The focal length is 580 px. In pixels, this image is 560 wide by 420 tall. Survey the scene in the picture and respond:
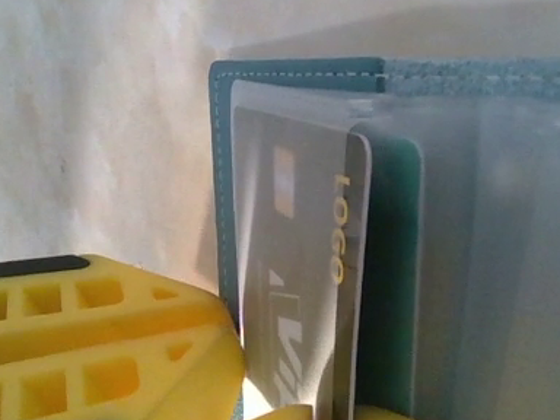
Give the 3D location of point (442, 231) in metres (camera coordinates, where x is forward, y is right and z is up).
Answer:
(0.088, 0.025, -0.003)

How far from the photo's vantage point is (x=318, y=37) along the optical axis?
110 millimetres

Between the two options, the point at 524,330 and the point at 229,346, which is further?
the point at 229,346

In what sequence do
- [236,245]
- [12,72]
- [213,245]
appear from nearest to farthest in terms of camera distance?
[236,245], [213,245], [12,72]

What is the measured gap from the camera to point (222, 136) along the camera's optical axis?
0.13 metres

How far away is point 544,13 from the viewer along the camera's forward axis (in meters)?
0.08

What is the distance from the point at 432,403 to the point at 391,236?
0.096 feet

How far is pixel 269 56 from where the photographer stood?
0.12 meters

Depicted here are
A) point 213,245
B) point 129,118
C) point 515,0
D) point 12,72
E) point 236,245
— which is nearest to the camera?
point 515,0

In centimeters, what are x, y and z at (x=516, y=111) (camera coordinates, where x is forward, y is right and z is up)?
(7.9, 3.4, 1.4)

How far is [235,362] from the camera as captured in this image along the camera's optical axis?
126mm

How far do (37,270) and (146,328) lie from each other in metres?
0.03

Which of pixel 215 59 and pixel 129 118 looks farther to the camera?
pixel 129 118

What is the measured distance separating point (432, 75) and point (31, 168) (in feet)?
0.63

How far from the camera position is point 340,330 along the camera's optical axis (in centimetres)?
8.7

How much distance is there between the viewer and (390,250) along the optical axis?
0.09 metres

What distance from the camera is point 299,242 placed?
0.10 metres

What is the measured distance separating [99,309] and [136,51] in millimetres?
75

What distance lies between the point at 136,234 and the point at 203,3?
0.07m

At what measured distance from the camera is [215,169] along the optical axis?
0.13m

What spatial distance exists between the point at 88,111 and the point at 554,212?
0.16 meters

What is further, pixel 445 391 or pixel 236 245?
pixel 236 245

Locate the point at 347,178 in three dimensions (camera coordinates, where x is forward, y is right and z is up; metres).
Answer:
(0.084, 0.010, 0.005)
